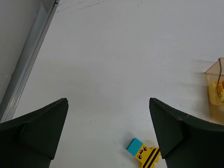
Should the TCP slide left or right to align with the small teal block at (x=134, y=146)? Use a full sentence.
The small teal block at (x=134, y=146) is positioned to the gripper's right.
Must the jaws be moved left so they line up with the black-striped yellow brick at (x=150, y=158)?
No.
